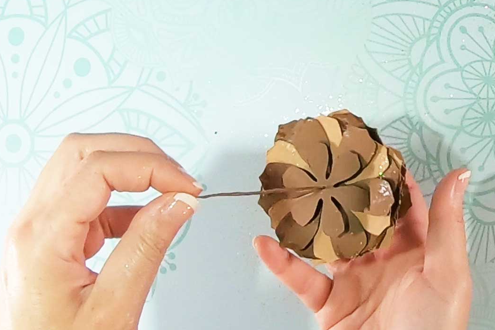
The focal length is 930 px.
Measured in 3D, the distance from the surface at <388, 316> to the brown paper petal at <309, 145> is 94 mm.
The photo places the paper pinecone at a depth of 426 mm.
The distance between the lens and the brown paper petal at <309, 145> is 427 mm.
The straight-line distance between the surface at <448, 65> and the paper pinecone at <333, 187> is 108 mm.
